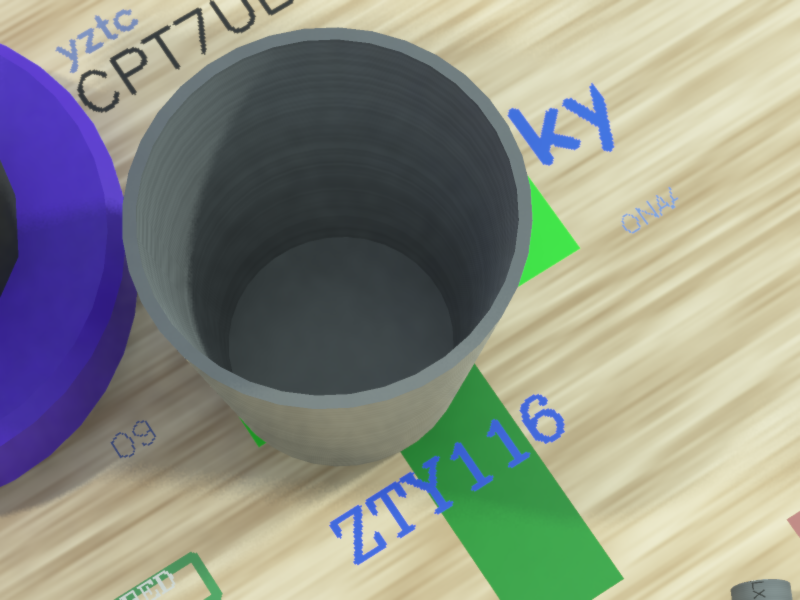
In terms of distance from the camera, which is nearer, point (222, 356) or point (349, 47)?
point (349, 47)

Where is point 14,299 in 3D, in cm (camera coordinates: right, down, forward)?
(-9.2, 0.0, 58.0)

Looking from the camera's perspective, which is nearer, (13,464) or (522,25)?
(13,464)

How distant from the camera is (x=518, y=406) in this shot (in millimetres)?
606

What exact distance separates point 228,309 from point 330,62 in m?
0.085

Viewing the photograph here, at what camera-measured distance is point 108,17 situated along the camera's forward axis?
0.644 m

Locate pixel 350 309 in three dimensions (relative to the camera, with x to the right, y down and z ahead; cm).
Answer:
(-1.2, 0.2, 61.1)

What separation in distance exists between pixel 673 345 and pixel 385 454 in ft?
0.257

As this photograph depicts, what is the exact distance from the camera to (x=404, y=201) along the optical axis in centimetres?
59.3

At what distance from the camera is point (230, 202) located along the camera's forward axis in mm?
581

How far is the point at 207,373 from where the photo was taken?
0.514m

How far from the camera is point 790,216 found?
2.041 ft

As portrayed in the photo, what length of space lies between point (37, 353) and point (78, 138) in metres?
0.056

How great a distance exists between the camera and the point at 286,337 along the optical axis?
60.8cm

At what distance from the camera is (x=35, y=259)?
58.3 centimetres

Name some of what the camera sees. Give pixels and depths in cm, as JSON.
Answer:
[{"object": "cup", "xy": [329, 236], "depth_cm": 61.7}]

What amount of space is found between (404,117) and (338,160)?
30 mm

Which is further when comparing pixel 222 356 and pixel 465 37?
pixel 465 37
